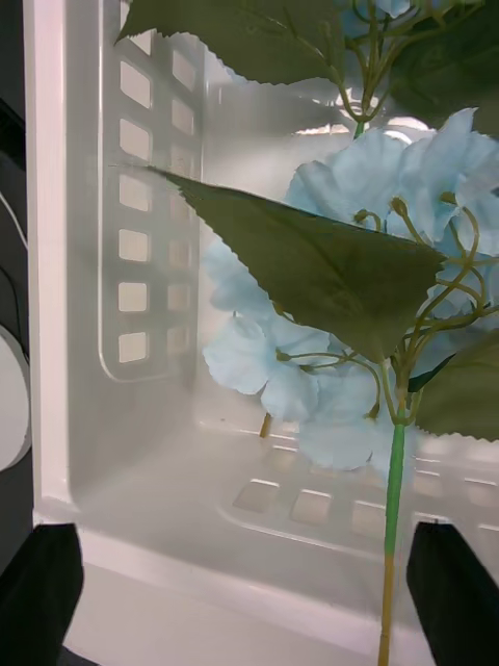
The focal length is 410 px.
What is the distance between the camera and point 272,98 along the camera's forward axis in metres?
0.236

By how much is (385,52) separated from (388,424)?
0.183 m

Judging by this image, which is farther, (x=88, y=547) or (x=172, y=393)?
(x=172, y=393)

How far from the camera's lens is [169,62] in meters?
0.218

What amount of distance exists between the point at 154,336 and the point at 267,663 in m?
0.245

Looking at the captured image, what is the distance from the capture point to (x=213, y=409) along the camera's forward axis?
25.7 centimetres

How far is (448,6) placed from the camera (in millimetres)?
168

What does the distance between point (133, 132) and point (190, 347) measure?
0.402 feet

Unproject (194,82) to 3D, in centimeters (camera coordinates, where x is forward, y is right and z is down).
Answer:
(24.0, -3.1, -14.9)

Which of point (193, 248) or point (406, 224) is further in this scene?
point (193, 248)

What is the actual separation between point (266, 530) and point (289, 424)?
0.284 ft

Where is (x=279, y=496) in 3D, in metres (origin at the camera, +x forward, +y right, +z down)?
(0.187, 0.015, 0.075)

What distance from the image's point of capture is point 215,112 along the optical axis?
9.74 inches

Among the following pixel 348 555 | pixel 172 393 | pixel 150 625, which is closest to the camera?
pixel 348 555

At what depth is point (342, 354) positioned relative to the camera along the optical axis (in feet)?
0.731

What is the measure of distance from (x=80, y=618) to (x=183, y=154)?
0.374 m

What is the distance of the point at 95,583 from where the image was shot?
0.331 meters

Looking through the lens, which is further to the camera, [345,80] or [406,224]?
[345,80]

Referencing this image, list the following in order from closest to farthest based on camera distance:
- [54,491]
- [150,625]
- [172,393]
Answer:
[54,491], [172,393], [150,625]

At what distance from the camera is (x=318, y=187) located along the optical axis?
171mm

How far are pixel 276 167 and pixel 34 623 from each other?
0.754ft

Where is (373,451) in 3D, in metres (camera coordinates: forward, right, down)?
(0.219, 0.068, 0.064)

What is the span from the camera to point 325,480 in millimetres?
200
